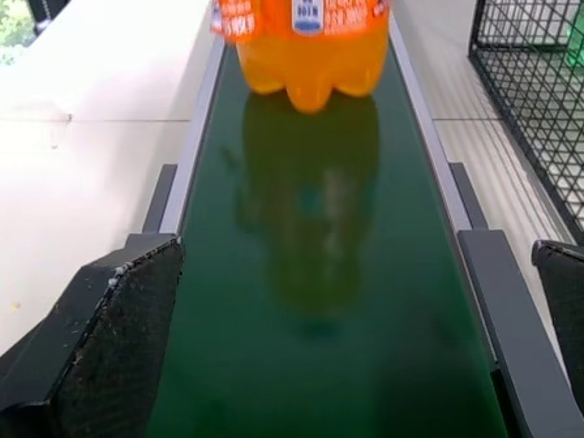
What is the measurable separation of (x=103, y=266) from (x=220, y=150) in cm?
12.5

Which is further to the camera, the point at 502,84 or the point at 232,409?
the point at 502,84

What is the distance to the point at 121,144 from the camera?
31.7 cm

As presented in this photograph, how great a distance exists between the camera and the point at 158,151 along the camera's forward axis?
309 mm

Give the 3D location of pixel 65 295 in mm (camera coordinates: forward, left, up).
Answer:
(71, 31, -10)

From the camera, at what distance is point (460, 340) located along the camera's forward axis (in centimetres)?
13.2

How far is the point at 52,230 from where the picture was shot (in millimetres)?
261

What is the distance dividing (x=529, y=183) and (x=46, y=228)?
0.26 meters

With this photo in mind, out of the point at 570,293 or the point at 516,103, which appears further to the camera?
the point at 516,103

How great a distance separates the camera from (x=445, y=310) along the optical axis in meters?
0.14

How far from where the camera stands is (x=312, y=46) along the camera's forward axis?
206 millimetres

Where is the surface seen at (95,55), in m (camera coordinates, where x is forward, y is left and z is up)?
(0.412, 0.155, 0.130)

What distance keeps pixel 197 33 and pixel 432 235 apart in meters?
0.35

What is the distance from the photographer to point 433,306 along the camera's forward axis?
14.1cm

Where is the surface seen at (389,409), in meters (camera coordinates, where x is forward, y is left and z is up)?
(0.120, -0.023, -0.045)

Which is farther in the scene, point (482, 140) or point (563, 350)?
point (482, 140)

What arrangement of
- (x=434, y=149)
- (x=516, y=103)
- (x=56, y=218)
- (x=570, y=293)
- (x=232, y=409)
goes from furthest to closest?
(x=516, y=103)
(x=56, y=218)
(x=434, y=149)
(x=232, y=409)
(x=570, y=293)

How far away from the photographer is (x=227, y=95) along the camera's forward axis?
0.23m

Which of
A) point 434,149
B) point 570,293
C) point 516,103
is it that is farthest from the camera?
point 516,103

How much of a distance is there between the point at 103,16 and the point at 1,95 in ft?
0.48

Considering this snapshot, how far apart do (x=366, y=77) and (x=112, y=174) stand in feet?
0.51

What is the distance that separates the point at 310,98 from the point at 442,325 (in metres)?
0.12

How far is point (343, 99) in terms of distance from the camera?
0.22 m
